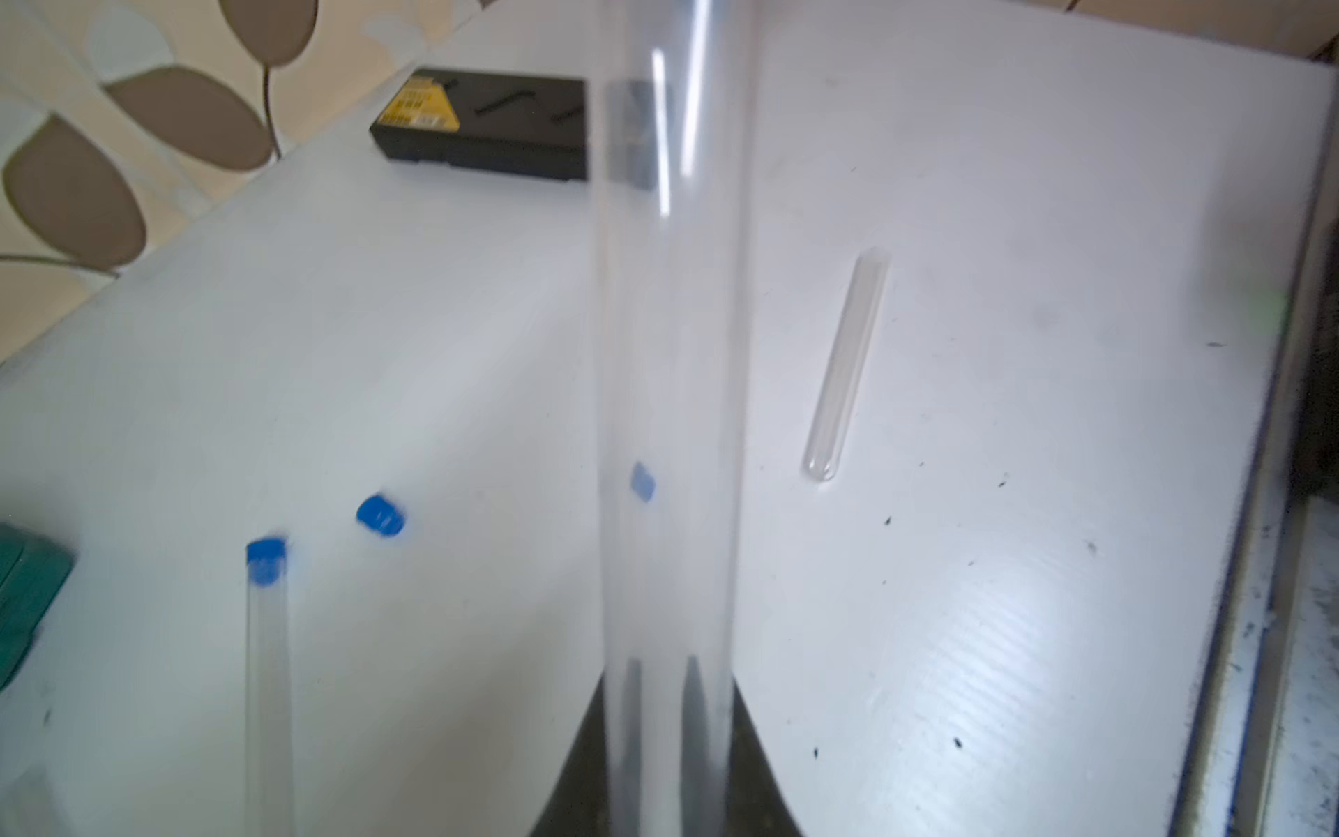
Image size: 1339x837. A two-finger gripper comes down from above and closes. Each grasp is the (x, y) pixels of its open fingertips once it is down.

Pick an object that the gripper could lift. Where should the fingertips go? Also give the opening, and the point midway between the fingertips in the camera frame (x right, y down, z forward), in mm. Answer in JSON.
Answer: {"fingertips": [[271, 504], [274, 628]], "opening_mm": 67, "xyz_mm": [-213, 73, 251]}

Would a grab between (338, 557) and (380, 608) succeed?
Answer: No

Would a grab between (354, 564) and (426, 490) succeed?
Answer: Yes

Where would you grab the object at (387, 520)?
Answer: [[356, 548], [411, 488]]

